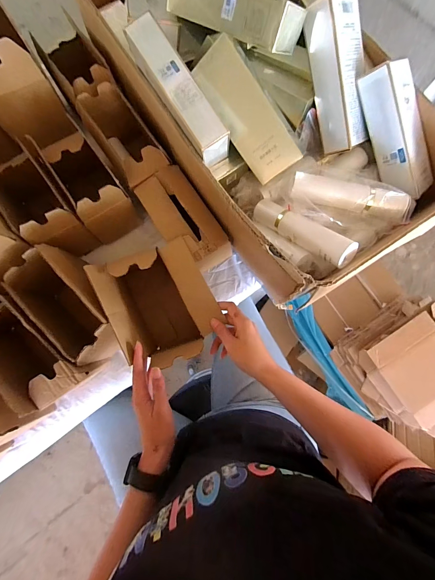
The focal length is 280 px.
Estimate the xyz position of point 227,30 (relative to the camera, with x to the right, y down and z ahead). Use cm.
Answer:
(1.3, -36.7, 37.1)

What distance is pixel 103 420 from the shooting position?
0.640 metres

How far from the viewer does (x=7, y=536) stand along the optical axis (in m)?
1.043

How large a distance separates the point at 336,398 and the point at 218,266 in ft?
1.903

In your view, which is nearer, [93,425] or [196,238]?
[196,238]

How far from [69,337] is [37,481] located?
84.3 cm

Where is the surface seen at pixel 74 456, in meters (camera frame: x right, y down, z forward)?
(-0.547, 0.630, 1.090)

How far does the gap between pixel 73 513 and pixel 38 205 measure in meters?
1.133

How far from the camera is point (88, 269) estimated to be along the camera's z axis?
424 millimetres

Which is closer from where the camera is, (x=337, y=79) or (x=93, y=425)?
(x=337, y=79)

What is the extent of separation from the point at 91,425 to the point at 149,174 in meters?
0.556

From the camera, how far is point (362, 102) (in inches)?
16.50

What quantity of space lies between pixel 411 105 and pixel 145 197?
0.450 metres

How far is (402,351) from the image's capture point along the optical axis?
0.642 meters

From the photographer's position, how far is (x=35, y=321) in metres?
0.406

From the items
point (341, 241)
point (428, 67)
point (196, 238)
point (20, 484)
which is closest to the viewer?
point (341, 241)

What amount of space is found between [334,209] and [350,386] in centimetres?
54.7

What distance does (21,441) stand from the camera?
1.783 feet

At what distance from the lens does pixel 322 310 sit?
0.811m

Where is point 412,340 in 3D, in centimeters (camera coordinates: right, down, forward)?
(43.8, 11.1, 64.1)

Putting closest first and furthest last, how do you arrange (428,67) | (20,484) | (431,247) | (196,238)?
(196,238) < (428,67) < (20,484) < (431,247)

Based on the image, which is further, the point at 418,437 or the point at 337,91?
the point at 418,437

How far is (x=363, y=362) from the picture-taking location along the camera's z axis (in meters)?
0.688
